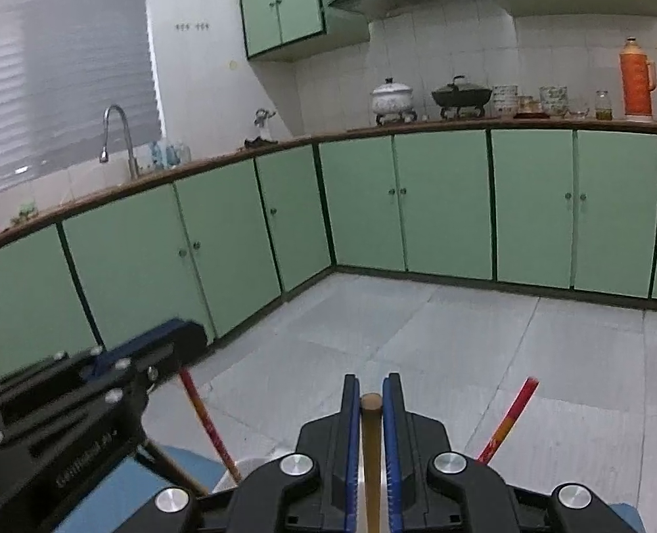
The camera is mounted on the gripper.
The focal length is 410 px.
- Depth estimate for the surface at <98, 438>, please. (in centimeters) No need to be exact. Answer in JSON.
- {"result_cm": 10}
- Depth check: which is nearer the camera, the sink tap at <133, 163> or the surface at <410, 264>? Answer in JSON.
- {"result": "sink tap at <133, 163>"}
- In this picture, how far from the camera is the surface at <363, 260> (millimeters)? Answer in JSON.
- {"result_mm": 2175}
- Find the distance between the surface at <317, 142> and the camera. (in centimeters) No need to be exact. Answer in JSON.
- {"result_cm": 205}
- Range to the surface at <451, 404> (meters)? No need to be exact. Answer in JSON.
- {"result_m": 1.12}
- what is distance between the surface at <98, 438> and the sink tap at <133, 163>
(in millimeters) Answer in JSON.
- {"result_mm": 1877}
